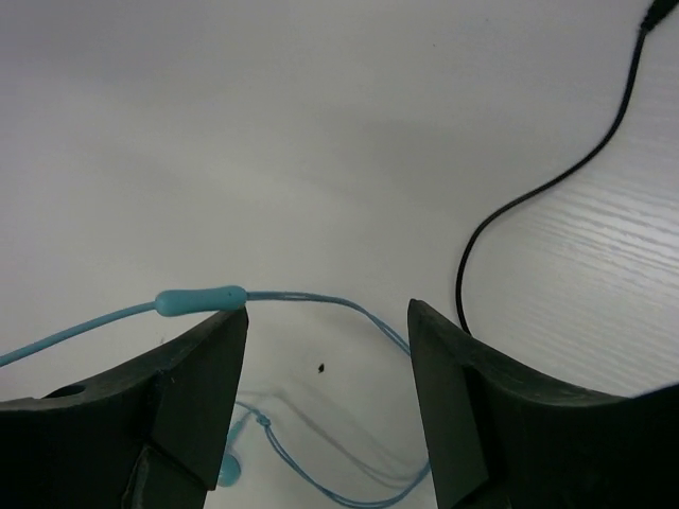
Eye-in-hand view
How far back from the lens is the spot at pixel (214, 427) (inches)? Its depth is about 4.4 inches.
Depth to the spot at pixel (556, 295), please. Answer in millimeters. Maybe 178 millimeters.
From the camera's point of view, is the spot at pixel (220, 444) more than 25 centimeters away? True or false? False
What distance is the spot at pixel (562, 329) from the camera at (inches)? Looks like 6.9 inches.
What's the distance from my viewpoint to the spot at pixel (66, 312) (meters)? That's 0.313 meters.
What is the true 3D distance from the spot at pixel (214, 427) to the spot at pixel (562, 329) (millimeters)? I'd say 143 millimeters.
